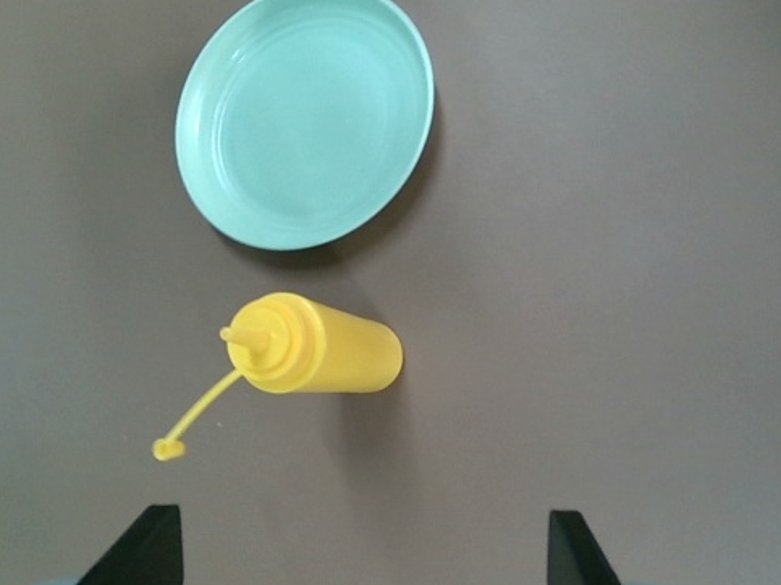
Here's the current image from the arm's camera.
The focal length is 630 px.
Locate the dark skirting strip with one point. This image doesn't seem to have a dark skirting strip in it.
